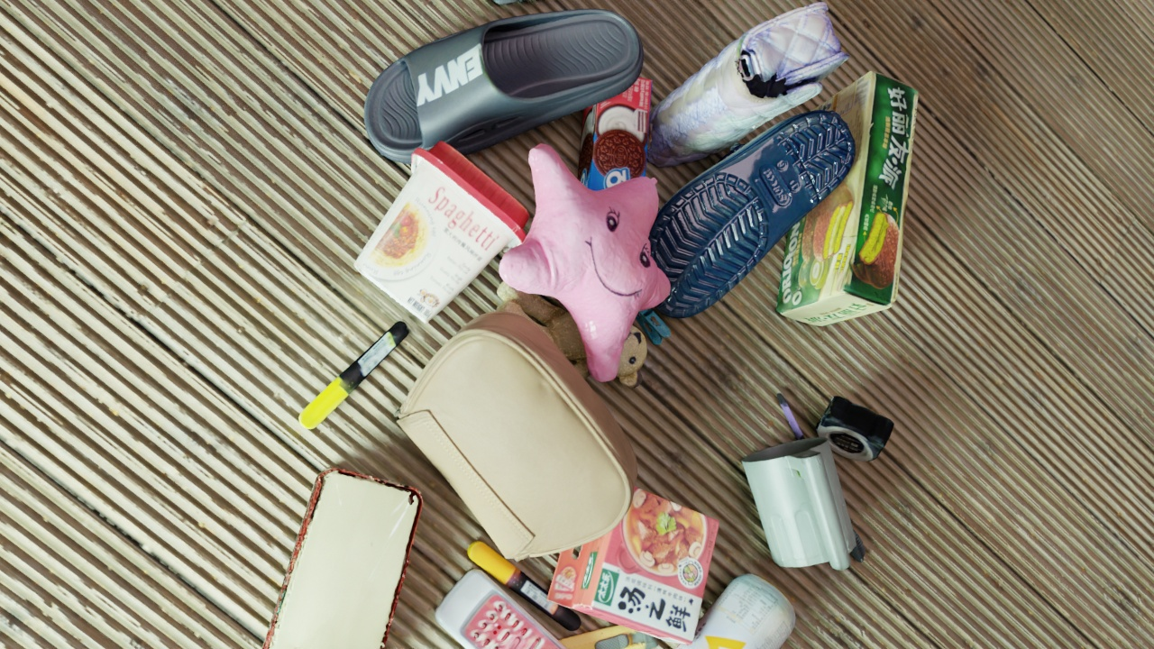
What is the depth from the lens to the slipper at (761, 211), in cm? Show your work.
Edge pixels: (657, 311), (846, 124)
Real span across the view ~ 26.0 cm
Span in pixels = sqrt((846 - 657)**2 + (311 - 124)**2) = 266 px
Focal length ~ 830 px
Distance = focal length * real span / span in pixels = 830 * 26.0 / 266 = 81.1 cm
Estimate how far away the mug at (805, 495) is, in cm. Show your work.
Edge pixels: (799, 440), (837, 570)
Real span across the view ~ 12.5 cm
Span in pixels = sqrt((837 - 799)**2 + (570 - 440)**2) = 135 px
Distance = focal length * real span / span in pixels = 830 * 12.5 / 135 = 76.9 cm
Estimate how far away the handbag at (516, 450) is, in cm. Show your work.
Edge pixels: (445, 343), (600, 537)
Real span across the view ~ 20.8 cm
Span in pixels = sqrt((600 - 445)**2 + (537 - 343)**2) = 248 px
Distance = focal length * real span / span in pixels = 830 * 20.8 / 248 = 69.6 cm
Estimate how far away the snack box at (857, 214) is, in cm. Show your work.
Edge pixels: (871, 71), (833, 323)
Real span across the view ~ 26.1 cm
Span in pixels = sqrt((871 - 833)**2 + (323 - 71)**2) = 255 px
Distance = focal length * real span / span in pixels = 830 * 26.1 / 255 = 85.0 cm
